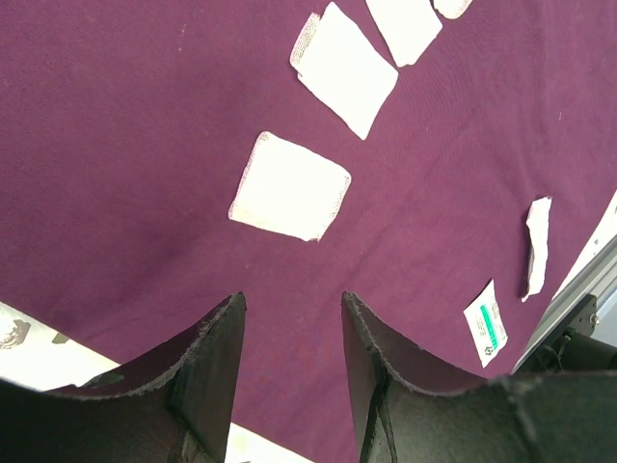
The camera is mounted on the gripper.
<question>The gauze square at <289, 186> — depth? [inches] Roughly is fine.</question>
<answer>9 inches</answer>
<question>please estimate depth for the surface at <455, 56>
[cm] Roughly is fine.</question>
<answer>28 centimeters</answer>
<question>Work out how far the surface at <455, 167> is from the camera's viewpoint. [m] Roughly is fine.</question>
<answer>0.30 meters</answer>
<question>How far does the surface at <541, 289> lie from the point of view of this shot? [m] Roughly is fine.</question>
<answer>0.44 meters</answer>
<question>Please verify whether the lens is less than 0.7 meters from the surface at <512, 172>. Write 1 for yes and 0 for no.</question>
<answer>1</answer>
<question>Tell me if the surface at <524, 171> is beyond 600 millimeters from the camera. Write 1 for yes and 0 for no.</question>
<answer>0</answer>
